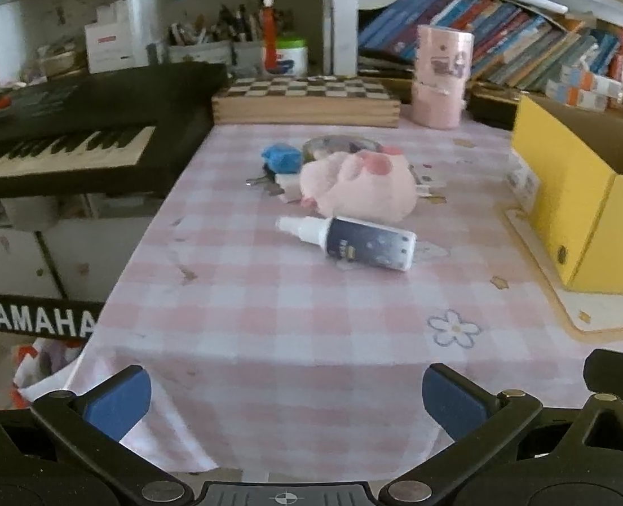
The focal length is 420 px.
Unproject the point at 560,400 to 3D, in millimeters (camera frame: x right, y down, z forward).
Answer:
(207, 119, 289)

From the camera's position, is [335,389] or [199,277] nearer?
[335,389]

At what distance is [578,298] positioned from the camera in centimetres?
31.8

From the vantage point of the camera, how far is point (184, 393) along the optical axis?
295 mm

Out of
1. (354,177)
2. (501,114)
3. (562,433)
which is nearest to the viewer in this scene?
(562,433)

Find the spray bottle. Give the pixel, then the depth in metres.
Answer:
(352, 243), 0.337 metres

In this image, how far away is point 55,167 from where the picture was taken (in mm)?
504

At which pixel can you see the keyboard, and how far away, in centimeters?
(21, 147), 56.1 centimeters

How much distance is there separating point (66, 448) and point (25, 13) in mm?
1182

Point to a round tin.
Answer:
[337, 145]

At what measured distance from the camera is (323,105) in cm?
60.3

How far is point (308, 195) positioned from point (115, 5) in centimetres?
72.6

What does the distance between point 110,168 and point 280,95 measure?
0.883 ft

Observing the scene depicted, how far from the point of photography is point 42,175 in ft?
1.641

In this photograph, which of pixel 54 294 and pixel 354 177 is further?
pixel 54 294

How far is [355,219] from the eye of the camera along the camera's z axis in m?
0.351

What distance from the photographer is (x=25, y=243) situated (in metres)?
0.995

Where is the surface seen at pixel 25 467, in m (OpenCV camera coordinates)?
(-0.050, 0.038, 0.055)

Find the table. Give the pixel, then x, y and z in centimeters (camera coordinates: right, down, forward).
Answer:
(286, 329), at (-1.7, 5.3, 29.0)

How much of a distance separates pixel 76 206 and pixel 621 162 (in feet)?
3.739

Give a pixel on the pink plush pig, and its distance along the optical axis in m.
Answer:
(359, 184), 0.349 m

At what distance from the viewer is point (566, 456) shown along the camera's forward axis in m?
0.061
